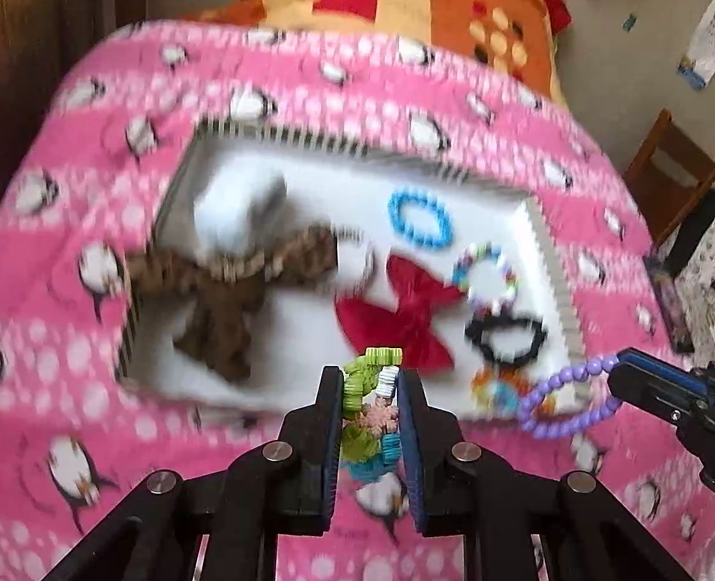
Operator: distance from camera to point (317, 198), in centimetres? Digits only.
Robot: 31.3
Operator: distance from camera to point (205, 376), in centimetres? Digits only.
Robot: 21.9
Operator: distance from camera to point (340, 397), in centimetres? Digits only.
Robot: 10.9
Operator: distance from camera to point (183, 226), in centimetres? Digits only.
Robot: 26.1
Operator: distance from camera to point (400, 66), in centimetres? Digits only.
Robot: 41.9
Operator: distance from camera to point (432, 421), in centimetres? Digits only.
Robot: 9.1
